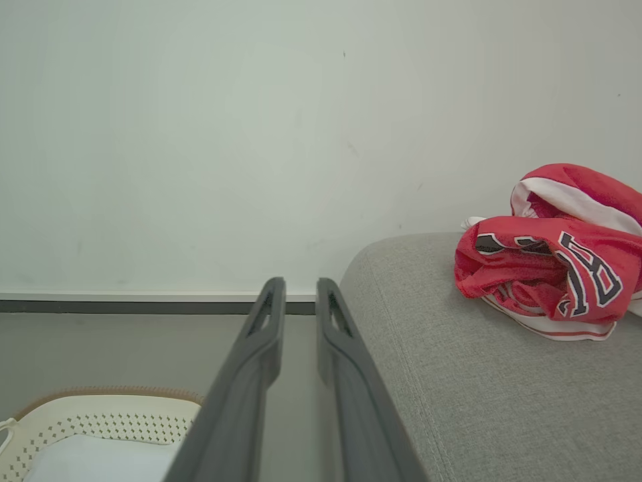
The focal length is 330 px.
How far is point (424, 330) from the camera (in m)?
0.321
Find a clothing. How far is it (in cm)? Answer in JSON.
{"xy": [573, 267], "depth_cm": 23.7}
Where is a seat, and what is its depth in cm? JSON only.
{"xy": [513, 401], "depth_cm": 23.8}
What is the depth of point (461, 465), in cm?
21.8
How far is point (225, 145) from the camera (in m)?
0.662
